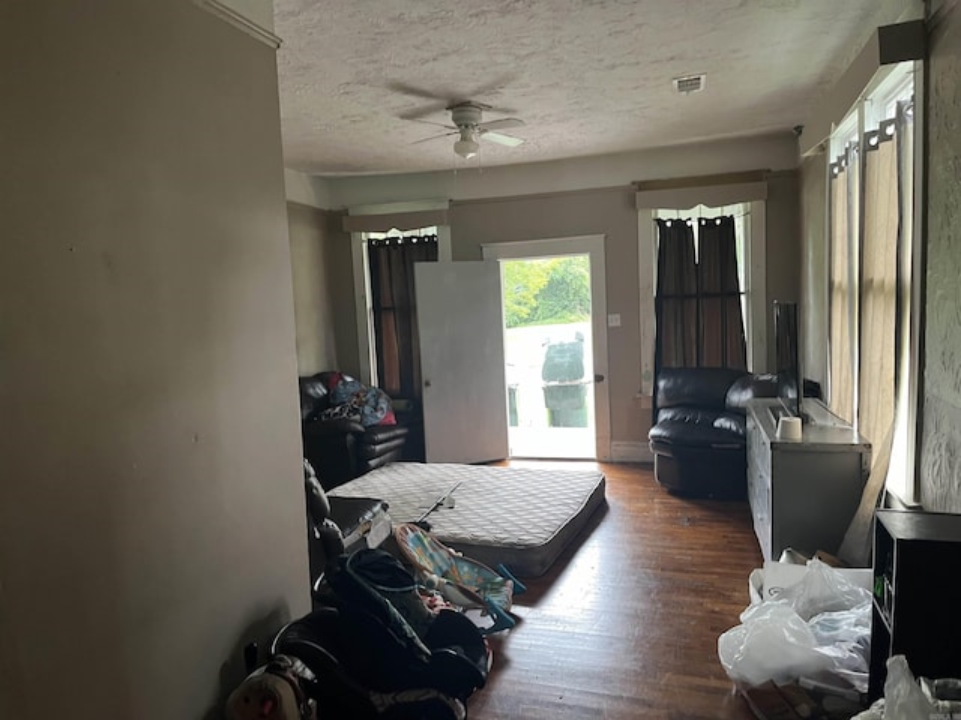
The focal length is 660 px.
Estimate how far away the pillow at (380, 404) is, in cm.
548.4
